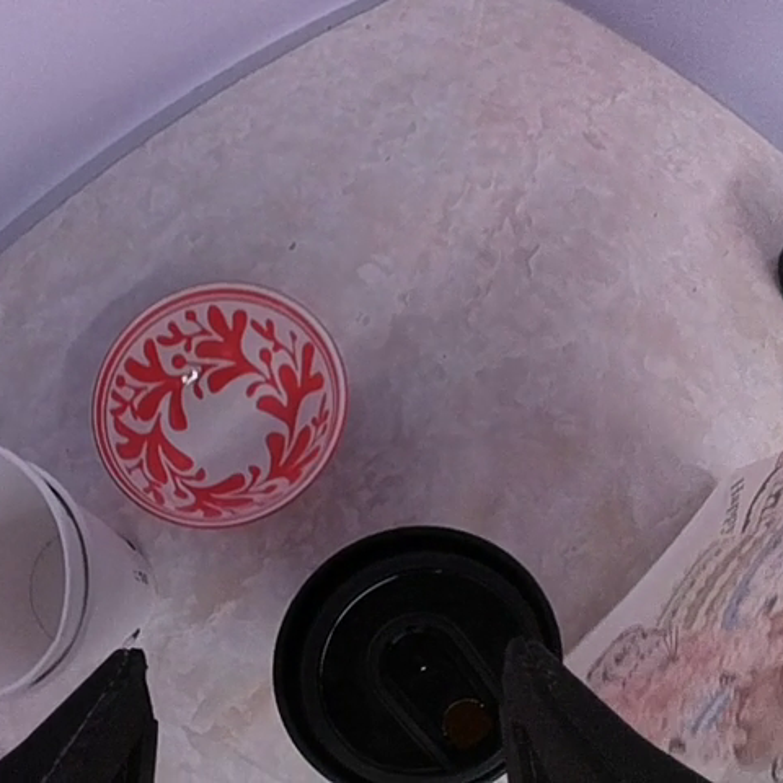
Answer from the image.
[request] For the red-patterned disc to come late in a sideways sweep across the picture, which side should the sweep start on, left or right?
[reply] right
[request] Wedging a spacer between the red-patterned disc and the black lid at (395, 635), should it be placed just right or left of the black lid in the image?
[reply] left
